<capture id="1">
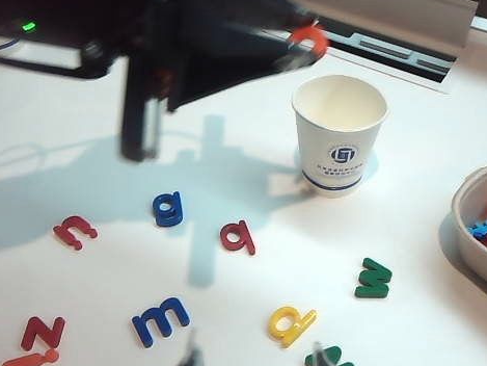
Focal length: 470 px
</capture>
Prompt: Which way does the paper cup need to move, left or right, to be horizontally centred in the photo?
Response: left

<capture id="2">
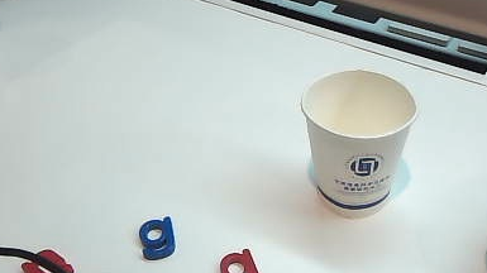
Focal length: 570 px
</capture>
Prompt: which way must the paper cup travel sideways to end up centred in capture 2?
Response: left

